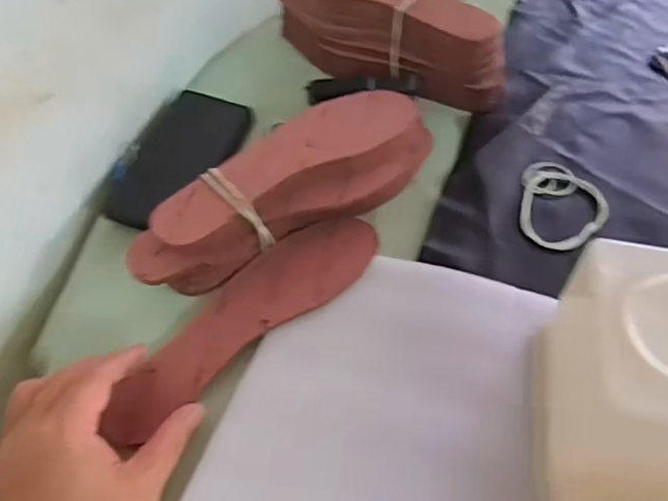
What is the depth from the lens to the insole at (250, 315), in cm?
45.4
